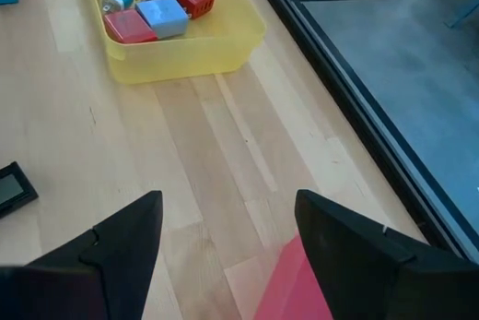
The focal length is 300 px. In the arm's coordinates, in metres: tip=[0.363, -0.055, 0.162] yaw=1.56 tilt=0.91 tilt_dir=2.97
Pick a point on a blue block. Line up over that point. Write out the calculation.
Blue block: pixel (162, 12)
Where the gripper would land: (174, 276)
Offset right in the image ≈ -0.036 m
Offset up in the image ≈ 0.302 m
Image right, in the arm's axes = (cos(yaw), sin(yaw)) = (cos(1.56), sin(1.56)) = (0.011, 1.000)
Image up, in the arm's axes = (-sin(yaw), cos(yaw)) = (-1.000, 0.011)
Move = offset right * image right + offset up * image up = -0.036 * (0.011, 1.000) + 0.302 * (-1.000, 0.011) = (-0.302, -0.033) m
Goal = tip + move = (0.363, -0.055) + (-0.302, -0.033) = (0.061, -0.088) m
Distance to move = sqrt((-0.302)^2 + (-0.033)^2) = 0.304 m
Lined up already (within 0.02 m)? 0.304 >= 0.02, so no
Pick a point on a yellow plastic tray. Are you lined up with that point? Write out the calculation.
Yellow plastic tray: pixel (211, 51)
Where the gripper would land: (174, 276)
Offset right in the image ≈ 0.022 m
Offset up in the image ≈ 0.232 m
Image right, in the arm's axes = (cos(yaw), sin(yaw)) = (cos(1.56), sin(1.56)) = (0.011, 1.000)
Image up, in the arm's axes = (-sin(yaw), cos(yaw)) = (-1.000, 0.011)
Move = offset right * image right + offset up * image up = 0.022 * (0.011, 1.000) + 0.232 * (-1.000, 0.011) = (-0.232, 0.025) m
Goal = tip + move = (0.363, -0.055) + (-0.232, 0.025) = (0.131, -0.030) m
Distance to move = sqrt((-0.232)^2 + 0.025^2) = 0.233 m
Lined up (within 0.02 m)? 0.233 >= 0.02, so no
